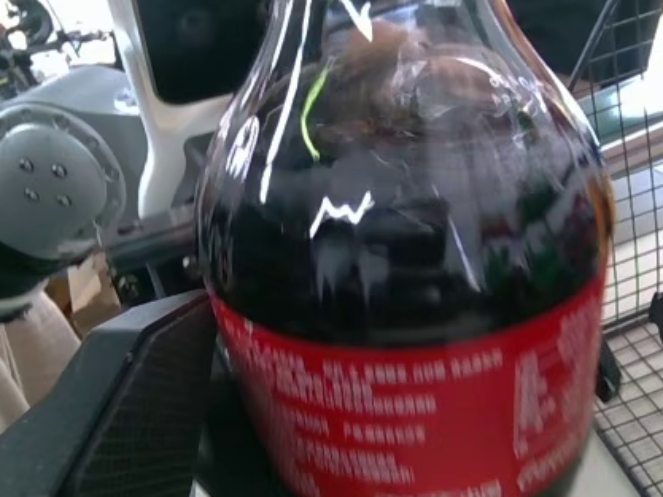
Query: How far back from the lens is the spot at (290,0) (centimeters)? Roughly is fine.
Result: 8
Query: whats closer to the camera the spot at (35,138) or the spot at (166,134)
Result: spot at (166,134)
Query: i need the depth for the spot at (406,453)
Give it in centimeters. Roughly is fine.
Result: 7
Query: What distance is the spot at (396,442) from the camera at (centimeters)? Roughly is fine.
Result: 7
